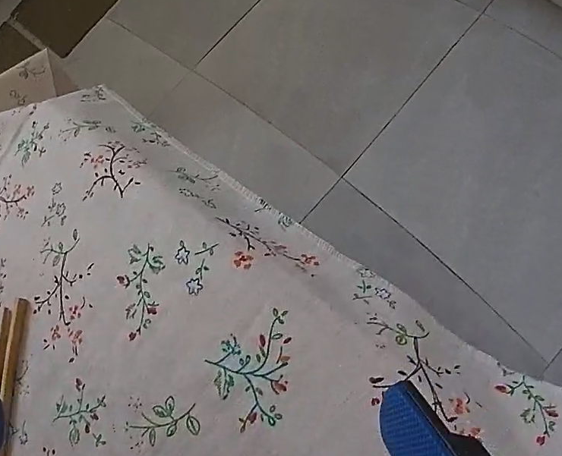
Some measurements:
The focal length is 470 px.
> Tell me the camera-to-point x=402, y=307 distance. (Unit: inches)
about 9.2 inches
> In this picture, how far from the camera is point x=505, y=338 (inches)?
about 16.1 inches
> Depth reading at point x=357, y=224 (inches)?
about 19.7 inches
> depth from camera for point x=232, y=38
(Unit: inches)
about 25.7 inches
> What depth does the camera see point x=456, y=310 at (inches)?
about 17.2 inches
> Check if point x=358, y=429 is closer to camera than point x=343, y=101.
yes
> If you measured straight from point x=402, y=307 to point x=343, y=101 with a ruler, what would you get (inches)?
about 14.7 inches
